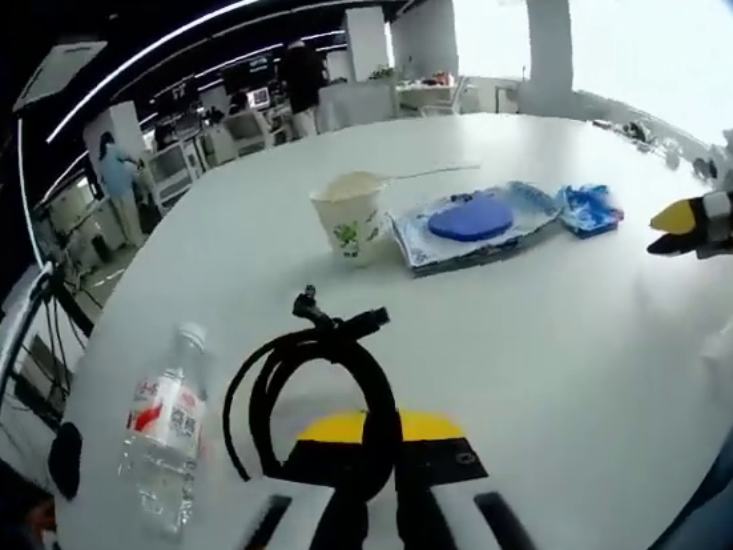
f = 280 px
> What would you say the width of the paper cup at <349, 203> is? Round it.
~6 cm.
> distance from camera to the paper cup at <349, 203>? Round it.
~24 cm.
